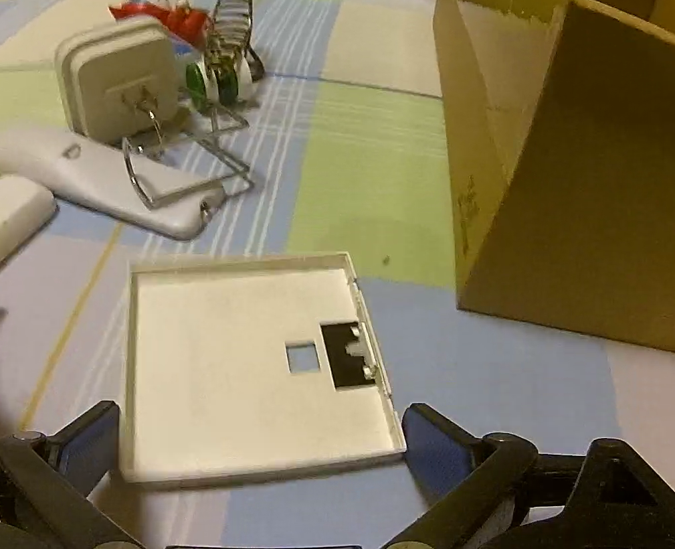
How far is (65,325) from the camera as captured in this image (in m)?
0.173

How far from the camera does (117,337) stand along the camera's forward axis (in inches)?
6.81

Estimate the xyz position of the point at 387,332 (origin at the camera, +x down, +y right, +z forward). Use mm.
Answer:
(22, 19, 192)

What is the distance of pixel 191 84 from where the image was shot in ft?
0.888

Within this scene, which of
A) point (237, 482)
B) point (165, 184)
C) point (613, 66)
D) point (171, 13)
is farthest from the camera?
point (171, 13)

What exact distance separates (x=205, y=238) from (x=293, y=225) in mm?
40

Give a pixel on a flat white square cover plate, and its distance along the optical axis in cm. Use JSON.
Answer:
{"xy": [251, 363], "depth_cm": 17.3}

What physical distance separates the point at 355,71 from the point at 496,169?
0.200 metres

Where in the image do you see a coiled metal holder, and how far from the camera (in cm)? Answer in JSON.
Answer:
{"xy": [231, 8], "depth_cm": 29.1}

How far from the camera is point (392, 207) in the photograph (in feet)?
0.796

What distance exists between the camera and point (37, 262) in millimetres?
191

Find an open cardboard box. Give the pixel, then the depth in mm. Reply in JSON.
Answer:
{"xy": [599, 148], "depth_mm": 138}

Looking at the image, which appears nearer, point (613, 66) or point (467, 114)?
point (613, 66)

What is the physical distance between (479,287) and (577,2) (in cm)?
11.4

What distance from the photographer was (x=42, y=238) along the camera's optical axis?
7.87 inches

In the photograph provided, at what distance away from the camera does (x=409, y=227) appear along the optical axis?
23.4 cm

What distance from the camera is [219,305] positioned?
0.611 feet

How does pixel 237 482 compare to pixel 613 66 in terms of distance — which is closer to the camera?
pixel 613 66

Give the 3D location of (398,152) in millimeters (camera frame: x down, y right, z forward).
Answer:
(-68, 35, 275)

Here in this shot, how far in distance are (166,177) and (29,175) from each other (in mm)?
75
